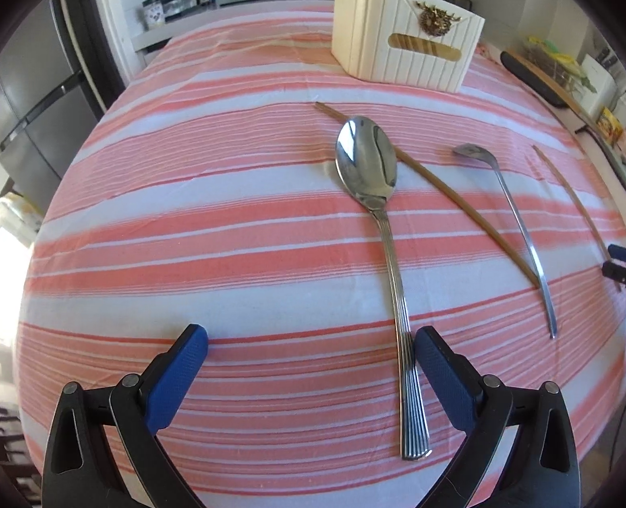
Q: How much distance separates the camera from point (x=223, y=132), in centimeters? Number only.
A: 17.6
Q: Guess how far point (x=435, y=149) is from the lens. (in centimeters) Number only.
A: 17.7
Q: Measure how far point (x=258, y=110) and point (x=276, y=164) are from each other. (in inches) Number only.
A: 3.0
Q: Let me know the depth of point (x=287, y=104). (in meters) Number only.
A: 0.195
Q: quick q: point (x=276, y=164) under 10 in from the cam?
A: yes
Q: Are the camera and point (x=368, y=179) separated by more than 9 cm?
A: yes
